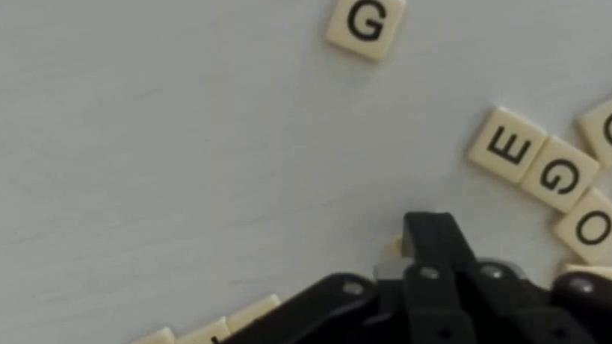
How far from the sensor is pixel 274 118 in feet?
0.55

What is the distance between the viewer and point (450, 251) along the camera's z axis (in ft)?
0.46

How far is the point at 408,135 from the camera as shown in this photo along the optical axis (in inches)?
6.51

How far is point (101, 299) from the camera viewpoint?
0.18 metres

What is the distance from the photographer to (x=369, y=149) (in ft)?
0.55

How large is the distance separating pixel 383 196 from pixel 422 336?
7.8 cm

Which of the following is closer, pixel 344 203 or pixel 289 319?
pixel 289 319

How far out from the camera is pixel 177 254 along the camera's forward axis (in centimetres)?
17.8

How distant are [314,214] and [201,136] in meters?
0.04

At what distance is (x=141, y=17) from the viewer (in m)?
0.16

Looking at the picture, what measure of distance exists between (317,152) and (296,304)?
2.51 inches

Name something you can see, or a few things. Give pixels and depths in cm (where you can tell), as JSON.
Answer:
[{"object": "mostly hidden block", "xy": [397, 247]}, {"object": "white table", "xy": [77, 134], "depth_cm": 17.1}]

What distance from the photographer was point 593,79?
159 mm

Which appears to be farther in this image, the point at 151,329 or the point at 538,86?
the point at 151,329

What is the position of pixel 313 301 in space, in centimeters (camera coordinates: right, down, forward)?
(0.2, 2.7, 11.5)

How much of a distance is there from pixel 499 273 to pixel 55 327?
14.5 cm

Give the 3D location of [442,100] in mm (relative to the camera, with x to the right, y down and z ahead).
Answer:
(41, -21, 163)

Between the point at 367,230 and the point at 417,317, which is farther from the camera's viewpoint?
the point at 367,230
